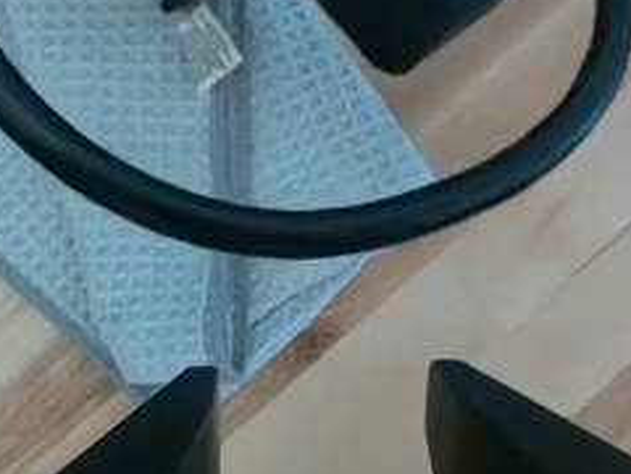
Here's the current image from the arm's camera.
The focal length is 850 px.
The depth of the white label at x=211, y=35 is 33.8 centimetres.
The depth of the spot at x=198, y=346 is 32.8 centimetres.
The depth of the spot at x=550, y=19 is 36.5 centimetres.
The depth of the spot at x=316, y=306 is 34.1 centimetres.
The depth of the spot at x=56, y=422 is 33.2 centimetres.
